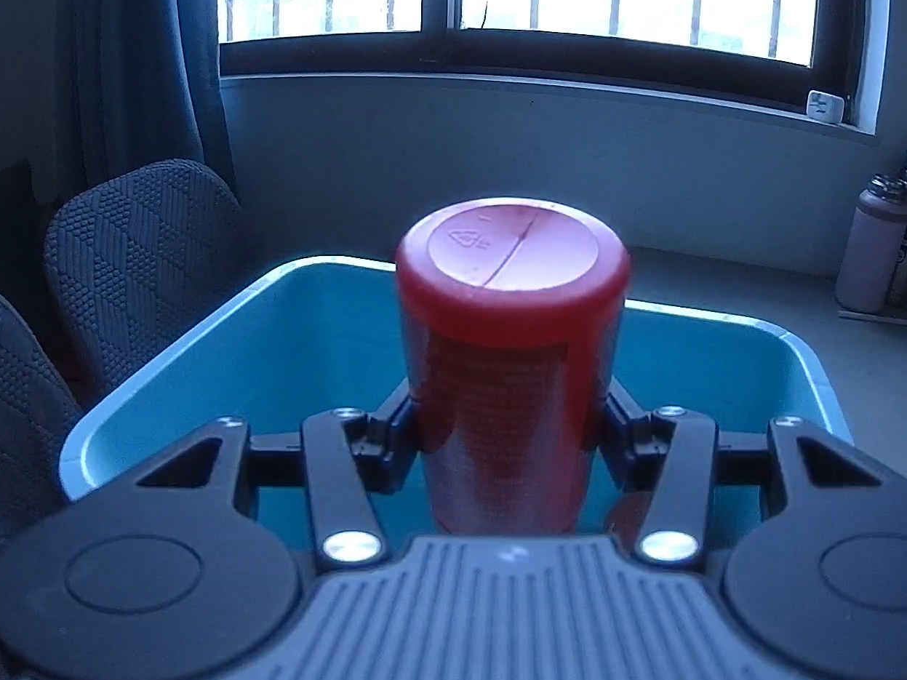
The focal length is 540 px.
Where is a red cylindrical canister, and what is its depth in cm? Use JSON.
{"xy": [510, 288], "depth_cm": 8.6}
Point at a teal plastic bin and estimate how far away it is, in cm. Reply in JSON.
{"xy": [308, 341], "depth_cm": 31.9}
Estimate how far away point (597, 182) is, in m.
0.816
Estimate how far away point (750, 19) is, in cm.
81.9
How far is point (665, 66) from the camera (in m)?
0.858
